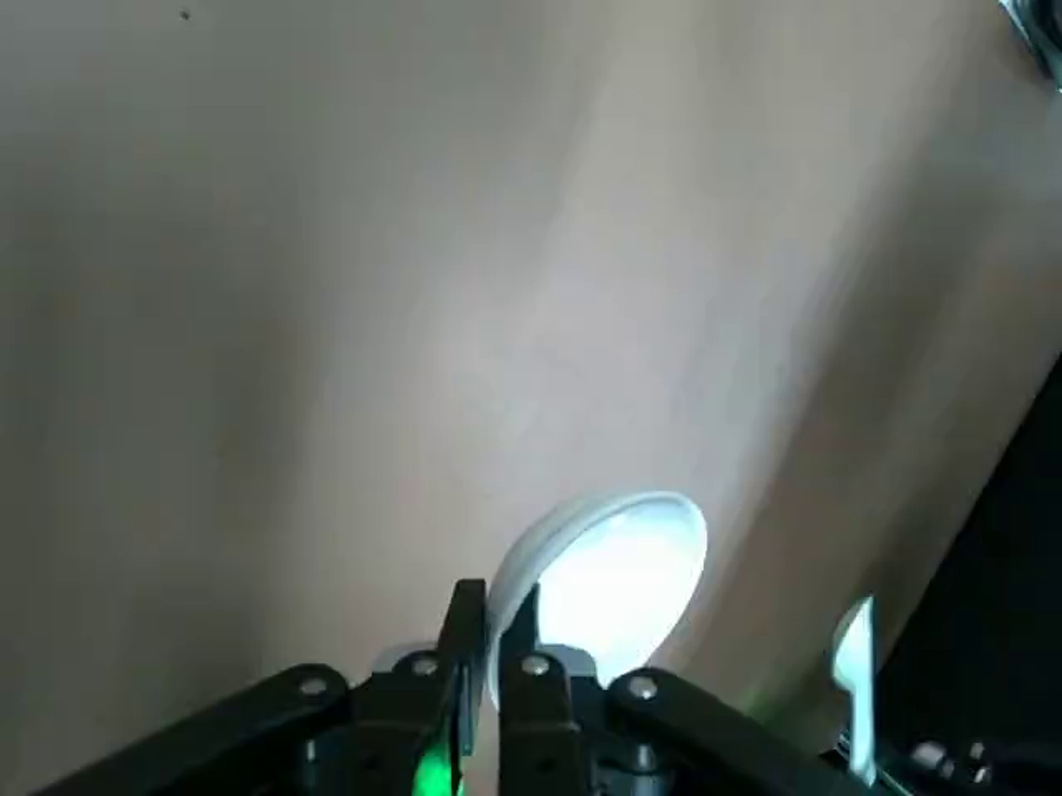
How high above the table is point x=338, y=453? Around 0.0 centimeters.
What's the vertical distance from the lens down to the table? Around 36.6 centimeters.
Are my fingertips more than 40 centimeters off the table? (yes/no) No.
